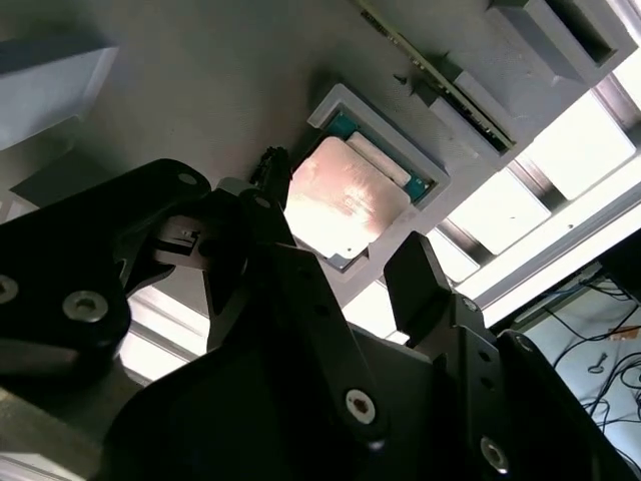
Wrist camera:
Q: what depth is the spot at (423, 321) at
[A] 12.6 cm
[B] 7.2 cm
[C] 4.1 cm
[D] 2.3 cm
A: A
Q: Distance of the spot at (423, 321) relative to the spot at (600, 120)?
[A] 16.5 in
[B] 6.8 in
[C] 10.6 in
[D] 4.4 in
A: D
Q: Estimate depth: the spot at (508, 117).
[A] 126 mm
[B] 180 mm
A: A
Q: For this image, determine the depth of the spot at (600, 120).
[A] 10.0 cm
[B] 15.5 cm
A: B
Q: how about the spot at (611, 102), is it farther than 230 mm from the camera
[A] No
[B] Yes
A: A
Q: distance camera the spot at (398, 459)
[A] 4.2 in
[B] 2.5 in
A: B
